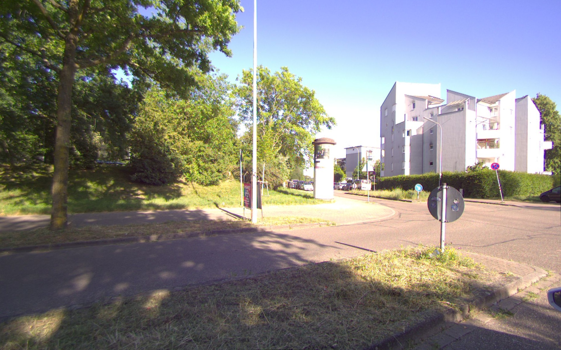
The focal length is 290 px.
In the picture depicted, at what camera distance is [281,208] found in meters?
14.0

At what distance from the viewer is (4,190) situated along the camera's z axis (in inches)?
547

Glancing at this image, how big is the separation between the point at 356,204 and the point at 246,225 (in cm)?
1037

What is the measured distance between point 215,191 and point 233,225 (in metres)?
11.4

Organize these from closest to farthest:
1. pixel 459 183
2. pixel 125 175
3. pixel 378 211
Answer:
1. pixel 378 211
2. pixel 125 175
3. pixel 459 183

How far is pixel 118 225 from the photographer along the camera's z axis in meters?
8.41

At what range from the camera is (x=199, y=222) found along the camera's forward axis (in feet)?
30.0

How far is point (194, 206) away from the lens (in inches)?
548

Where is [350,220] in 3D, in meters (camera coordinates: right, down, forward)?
(2.75, 1.68, 11.62)

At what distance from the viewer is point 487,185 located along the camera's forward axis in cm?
2796

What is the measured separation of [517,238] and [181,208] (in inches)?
472

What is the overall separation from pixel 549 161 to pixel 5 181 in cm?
8508

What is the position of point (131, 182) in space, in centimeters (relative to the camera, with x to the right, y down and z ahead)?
(-962, 32, 1837)

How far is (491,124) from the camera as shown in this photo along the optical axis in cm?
4595

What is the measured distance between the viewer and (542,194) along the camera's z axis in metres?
23.2

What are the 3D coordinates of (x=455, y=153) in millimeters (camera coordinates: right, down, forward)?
(26246, -3500, 43819)

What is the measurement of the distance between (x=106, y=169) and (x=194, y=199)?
314 inches

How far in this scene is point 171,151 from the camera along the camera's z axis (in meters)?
19.0

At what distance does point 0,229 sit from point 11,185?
29.3 feet

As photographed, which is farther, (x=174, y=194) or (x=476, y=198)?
(x=476, y=198)

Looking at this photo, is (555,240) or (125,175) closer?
(555,240)

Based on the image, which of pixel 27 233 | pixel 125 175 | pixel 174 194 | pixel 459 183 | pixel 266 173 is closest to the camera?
pixel 27 233
